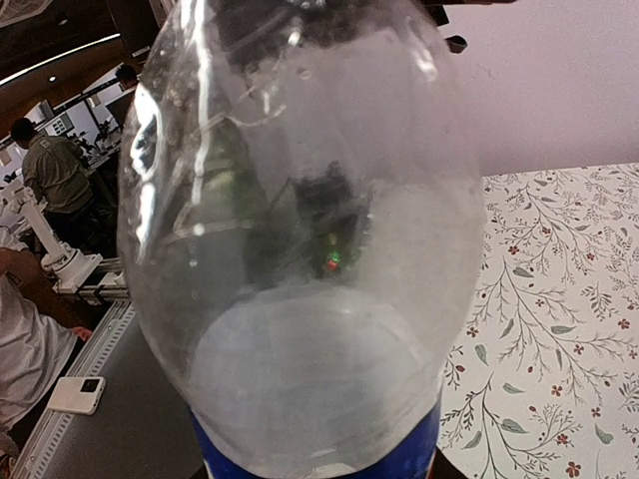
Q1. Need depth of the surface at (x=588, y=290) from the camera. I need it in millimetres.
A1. ~359 mm

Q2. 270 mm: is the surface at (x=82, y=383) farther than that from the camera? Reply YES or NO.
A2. YES

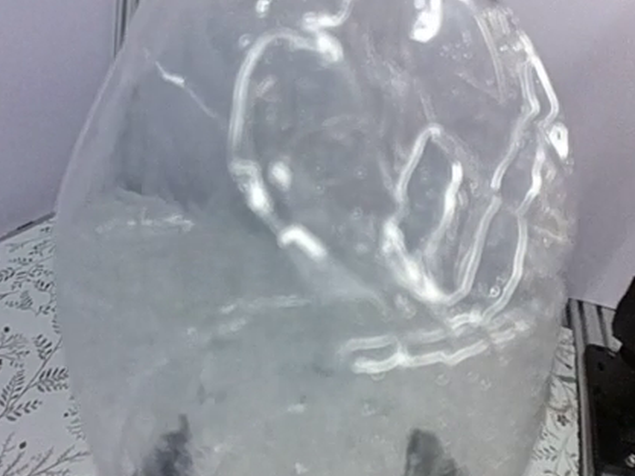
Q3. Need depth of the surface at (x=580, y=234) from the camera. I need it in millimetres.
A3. ~637 mm

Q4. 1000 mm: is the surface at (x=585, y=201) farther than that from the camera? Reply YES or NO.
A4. NO

